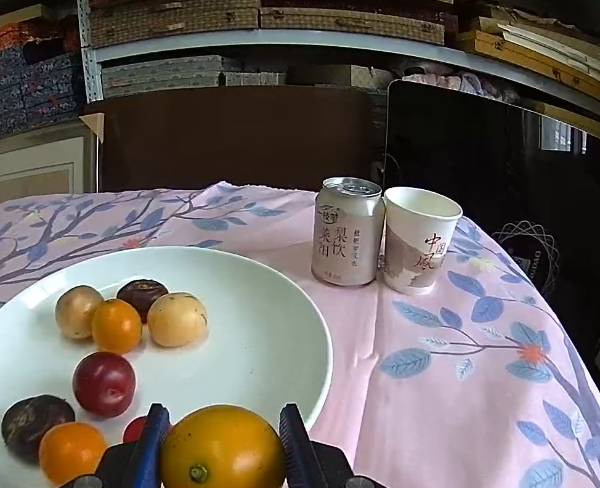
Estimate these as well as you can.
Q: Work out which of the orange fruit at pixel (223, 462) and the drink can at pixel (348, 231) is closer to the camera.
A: The orange fruit.
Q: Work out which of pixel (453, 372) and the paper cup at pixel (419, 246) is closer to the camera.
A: Pixel (453, 372).
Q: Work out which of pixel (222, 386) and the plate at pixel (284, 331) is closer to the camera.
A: Pixel (222, 386).
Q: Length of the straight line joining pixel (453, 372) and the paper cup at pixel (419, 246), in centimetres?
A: 11.3 centimetres.
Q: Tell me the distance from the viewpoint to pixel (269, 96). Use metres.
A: 1.054 metres.
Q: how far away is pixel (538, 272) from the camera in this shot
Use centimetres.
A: 106.1 centimetres.
